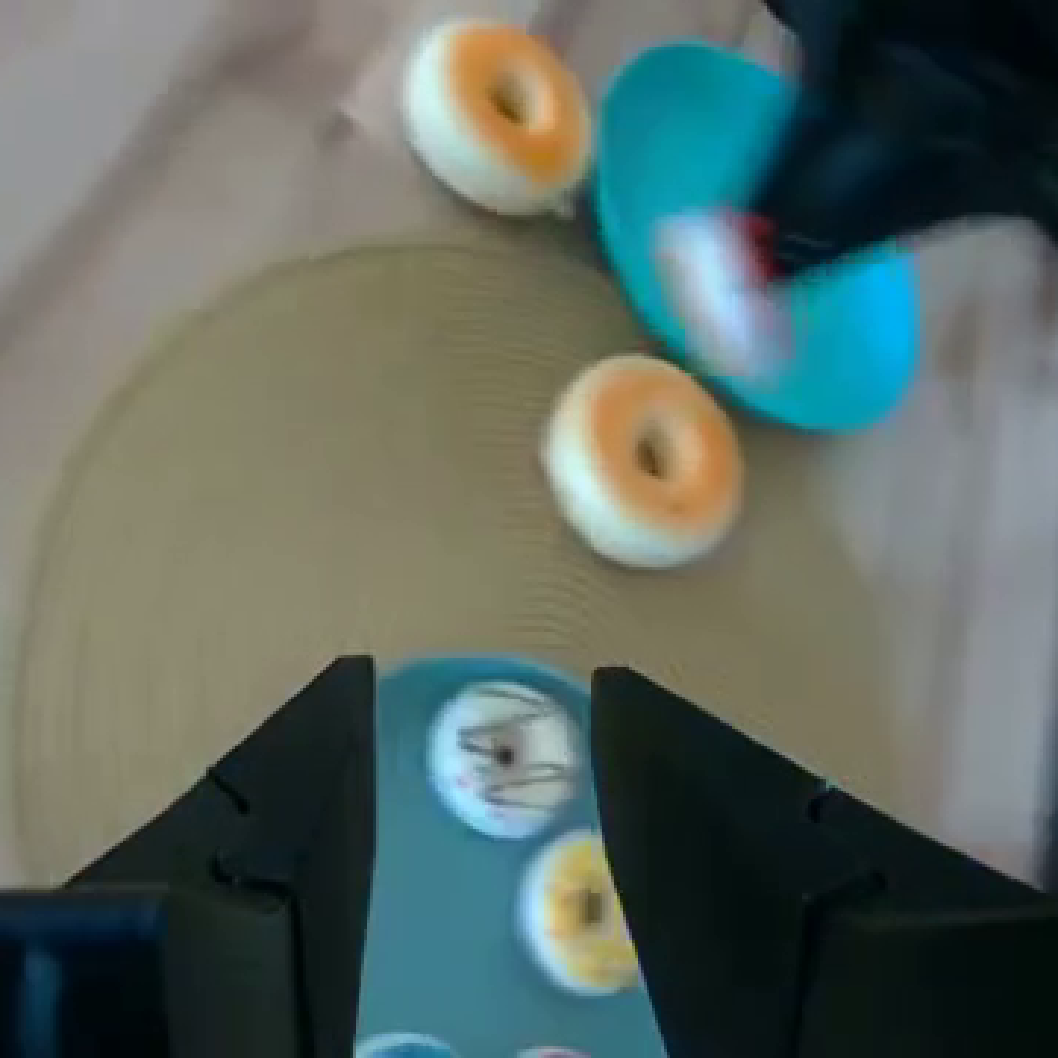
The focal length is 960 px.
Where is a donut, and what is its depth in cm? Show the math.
Pixel: (642, 456)
Edges: (595, 365), (692, 560)
Apparent size = √((692 - 595)² + (560 - 365)²) = 218 px
Actual size ≈ 8.1 cm
Depth = focal length × actual size / apparent size = 960 × 8.1 / 218 = 35.7 cm
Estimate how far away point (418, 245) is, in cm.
36.5
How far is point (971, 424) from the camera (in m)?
0.51
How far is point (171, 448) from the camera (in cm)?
29.5
